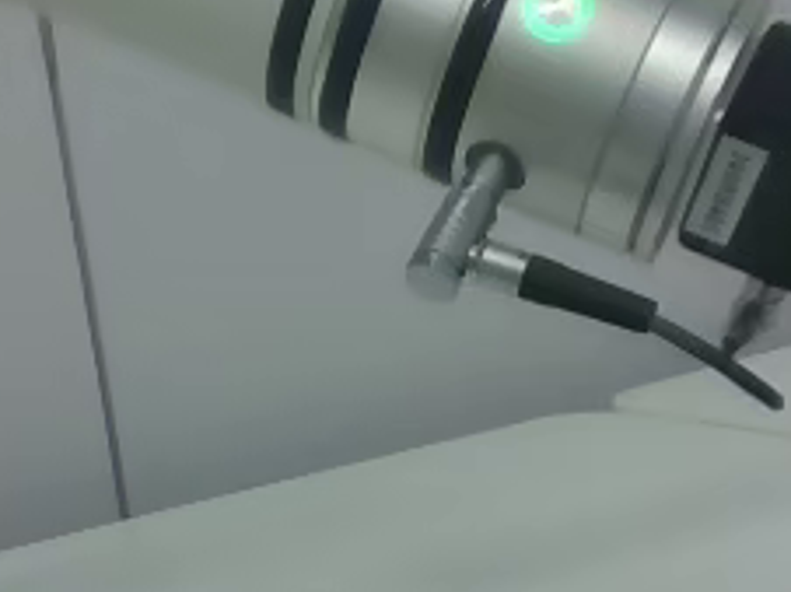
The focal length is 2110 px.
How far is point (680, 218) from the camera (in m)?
0.443
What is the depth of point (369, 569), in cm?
72.7
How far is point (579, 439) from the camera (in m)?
0.882
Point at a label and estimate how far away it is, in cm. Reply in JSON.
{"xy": [733, 173], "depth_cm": 43.5}
